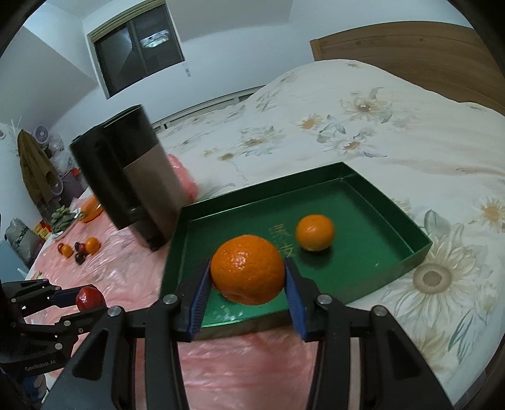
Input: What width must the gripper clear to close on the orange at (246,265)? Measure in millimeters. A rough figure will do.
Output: Approximately 41 mm.
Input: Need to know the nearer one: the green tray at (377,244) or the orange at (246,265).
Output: the orange
